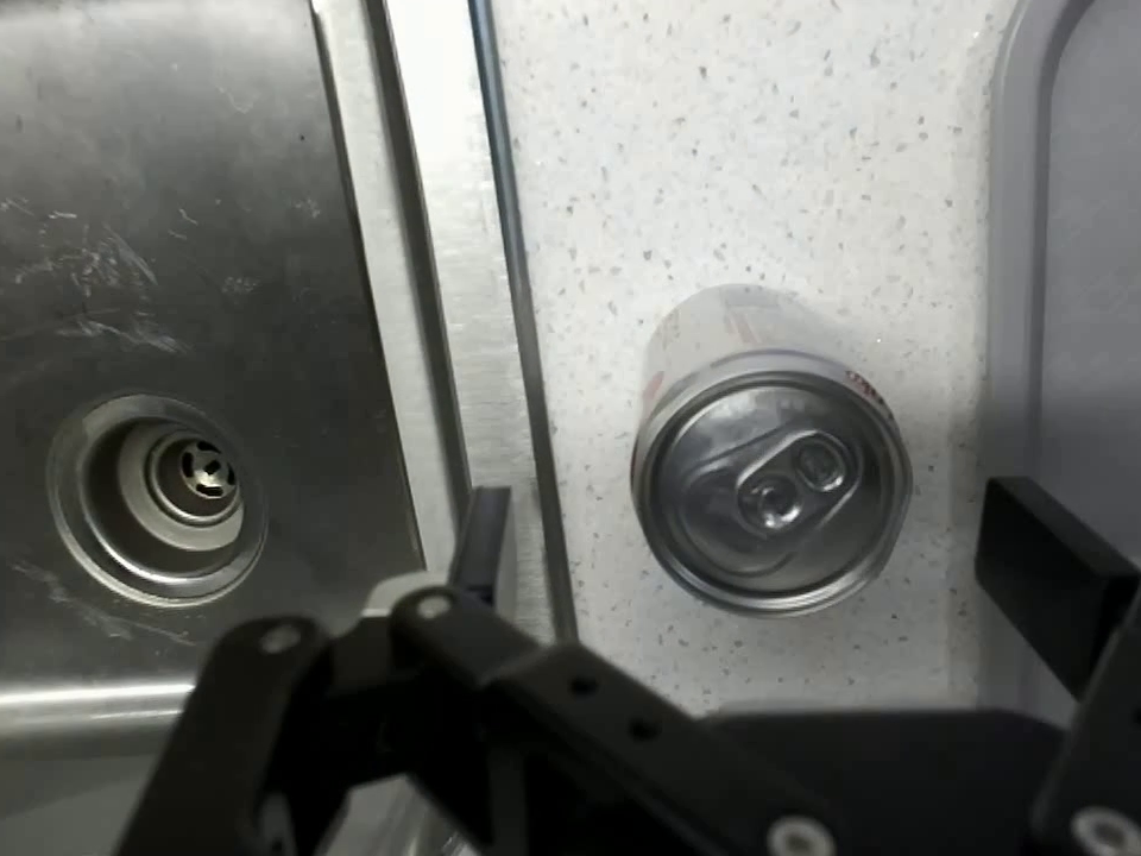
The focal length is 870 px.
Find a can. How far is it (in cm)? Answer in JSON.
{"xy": [769, 465], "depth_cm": 17.5}
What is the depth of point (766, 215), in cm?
26.2
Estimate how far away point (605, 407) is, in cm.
27.9
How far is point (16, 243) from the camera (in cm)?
39.6
